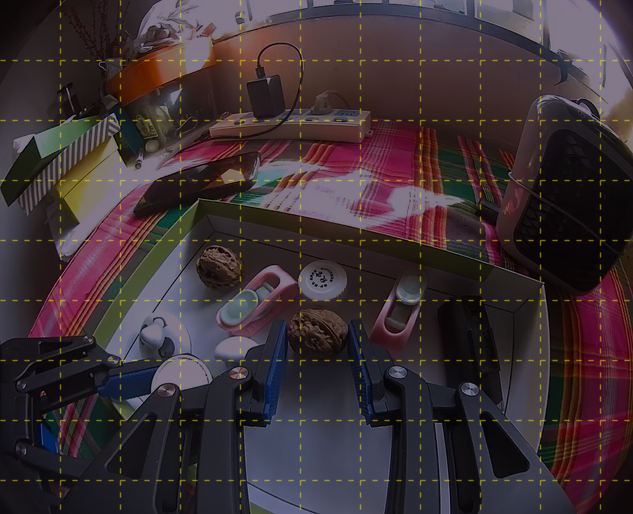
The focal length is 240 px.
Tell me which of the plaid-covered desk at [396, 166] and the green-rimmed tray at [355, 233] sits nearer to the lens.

The green-rimmed tray.

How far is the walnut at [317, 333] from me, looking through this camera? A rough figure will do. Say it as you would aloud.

Eleven centimetres.

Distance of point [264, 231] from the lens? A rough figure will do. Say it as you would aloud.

Seventeen centimetres.

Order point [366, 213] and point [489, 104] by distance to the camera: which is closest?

Point [366, 213].

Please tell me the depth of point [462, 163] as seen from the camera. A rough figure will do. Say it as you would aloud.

Twenty-four centimetres.

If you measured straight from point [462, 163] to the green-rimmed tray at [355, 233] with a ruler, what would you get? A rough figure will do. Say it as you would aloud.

Twenty-two centimetres.

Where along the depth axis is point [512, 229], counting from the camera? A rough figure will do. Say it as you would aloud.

Thirteen centimetres.

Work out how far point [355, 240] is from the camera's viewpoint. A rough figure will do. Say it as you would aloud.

Fourteen centimetres.

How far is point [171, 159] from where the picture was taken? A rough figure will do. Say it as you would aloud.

Thirty-four centimetres.

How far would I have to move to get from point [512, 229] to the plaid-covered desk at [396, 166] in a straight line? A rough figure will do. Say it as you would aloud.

Fifteen centimetres.

